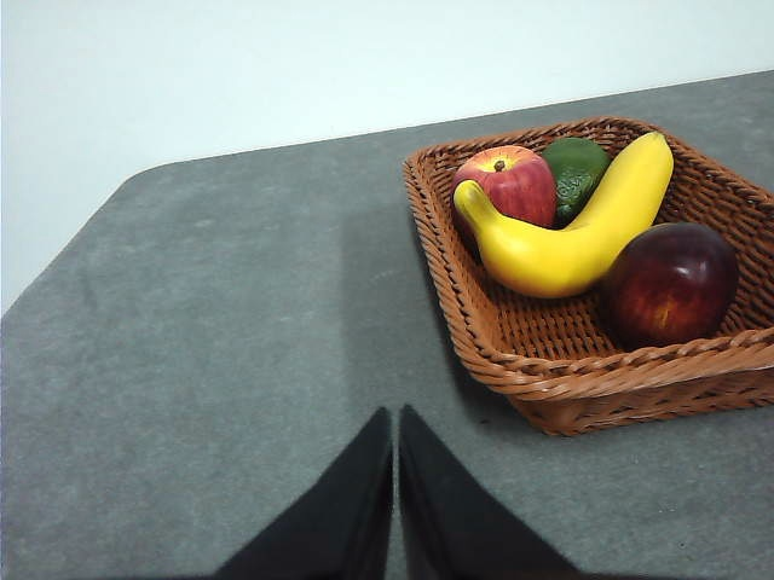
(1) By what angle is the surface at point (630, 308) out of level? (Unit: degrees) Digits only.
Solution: 80
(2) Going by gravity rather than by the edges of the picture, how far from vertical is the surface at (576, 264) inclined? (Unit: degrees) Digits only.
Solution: 25
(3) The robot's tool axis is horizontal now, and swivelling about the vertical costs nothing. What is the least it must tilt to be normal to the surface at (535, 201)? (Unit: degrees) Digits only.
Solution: 19
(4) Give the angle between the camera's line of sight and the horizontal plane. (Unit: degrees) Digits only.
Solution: 32
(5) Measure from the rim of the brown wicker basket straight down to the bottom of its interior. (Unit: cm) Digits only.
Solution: 5
